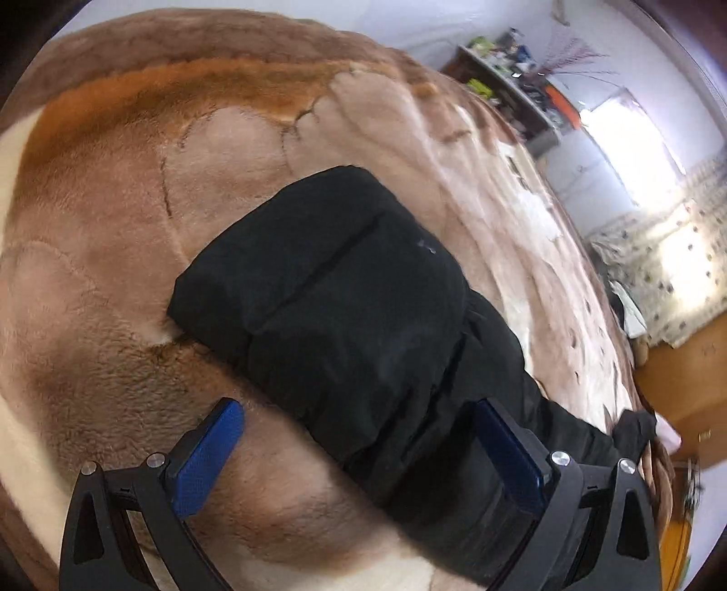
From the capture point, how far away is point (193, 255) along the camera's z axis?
108 mm

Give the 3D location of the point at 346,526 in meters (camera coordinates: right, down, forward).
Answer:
(-0.006, 0.089, 0.096)

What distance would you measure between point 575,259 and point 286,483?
0.76 meters

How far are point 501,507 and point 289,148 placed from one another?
253 mm

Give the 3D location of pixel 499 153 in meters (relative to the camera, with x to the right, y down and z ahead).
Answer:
(0.254, -0.299, 0.401)

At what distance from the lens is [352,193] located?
0.12 metres

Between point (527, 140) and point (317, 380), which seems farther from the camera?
point (527, 140)

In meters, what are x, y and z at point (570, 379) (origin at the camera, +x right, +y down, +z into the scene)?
(0.254, 0.075, 0.262)

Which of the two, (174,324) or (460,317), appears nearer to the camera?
(174,324)

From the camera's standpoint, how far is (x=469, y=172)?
26.1cm

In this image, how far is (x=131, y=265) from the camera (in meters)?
0.09

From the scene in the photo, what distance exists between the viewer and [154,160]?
0.11 metres

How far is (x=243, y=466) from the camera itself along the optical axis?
3.46 inches

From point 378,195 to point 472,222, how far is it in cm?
13.9

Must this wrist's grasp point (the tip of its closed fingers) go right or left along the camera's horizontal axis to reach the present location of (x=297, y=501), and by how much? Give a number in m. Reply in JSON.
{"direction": "left", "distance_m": 0.024}

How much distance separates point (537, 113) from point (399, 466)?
167.2cm

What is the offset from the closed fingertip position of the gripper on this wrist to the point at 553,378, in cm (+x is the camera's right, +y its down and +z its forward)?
(20.0, 2.8, 10.4)

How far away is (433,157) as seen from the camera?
0.23 meters

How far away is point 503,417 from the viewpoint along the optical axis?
9.2 cm

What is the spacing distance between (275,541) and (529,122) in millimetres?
1793

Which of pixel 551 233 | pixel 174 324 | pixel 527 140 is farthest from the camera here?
pixel 527 140

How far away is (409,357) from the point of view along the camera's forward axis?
0.354 ft

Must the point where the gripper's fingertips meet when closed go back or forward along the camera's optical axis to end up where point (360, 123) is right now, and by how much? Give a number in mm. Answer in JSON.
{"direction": "forward", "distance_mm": 68}

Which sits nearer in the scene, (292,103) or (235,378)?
(235,378)

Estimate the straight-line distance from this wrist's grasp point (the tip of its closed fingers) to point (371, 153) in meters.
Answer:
0.18

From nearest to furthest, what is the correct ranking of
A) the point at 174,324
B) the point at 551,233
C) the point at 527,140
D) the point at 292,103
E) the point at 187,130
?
the point at 174,324 → the point at 187,130 → the point at 292,103 → the point at 551,233 → the point at 527,140

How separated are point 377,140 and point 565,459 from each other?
0.24 m
